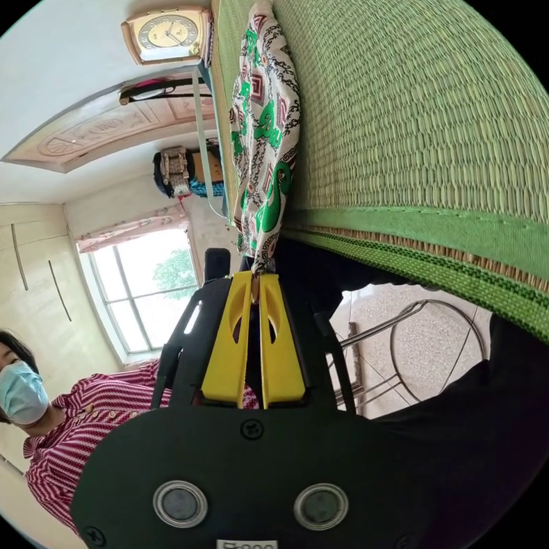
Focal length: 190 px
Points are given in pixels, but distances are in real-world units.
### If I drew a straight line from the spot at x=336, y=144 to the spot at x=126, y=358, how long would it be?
~4.02 metres.

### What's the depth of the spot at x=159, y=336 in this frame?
~2.79 metres.

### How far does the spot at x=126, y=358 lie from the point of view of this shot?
~2.64 metres.

